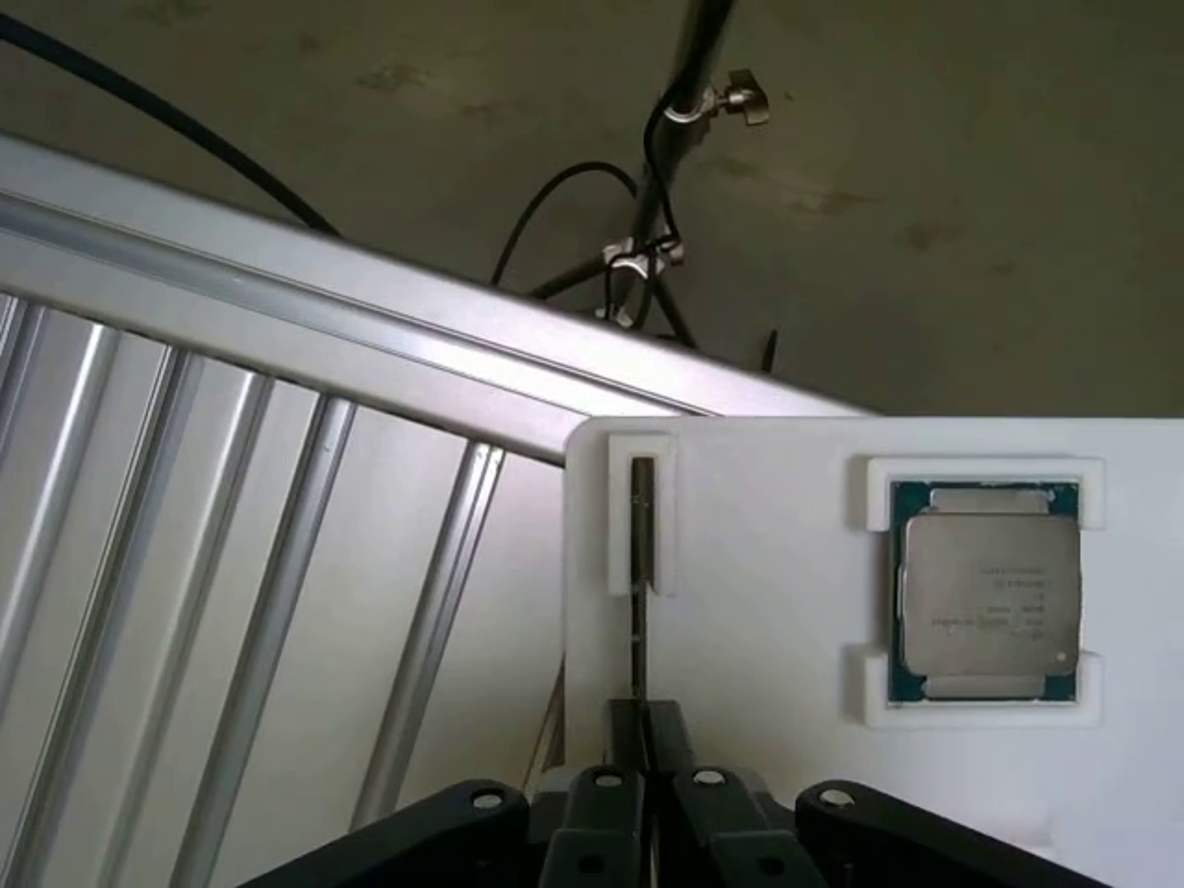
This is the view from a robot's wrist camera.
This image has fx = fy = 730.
The processor chip at pixel column 985, row 554 is approximately 4.4 centimetres in width.
The estimated depth of the processor chip at pixel column 985, row 554 from the camera is 16.9 centimetres.
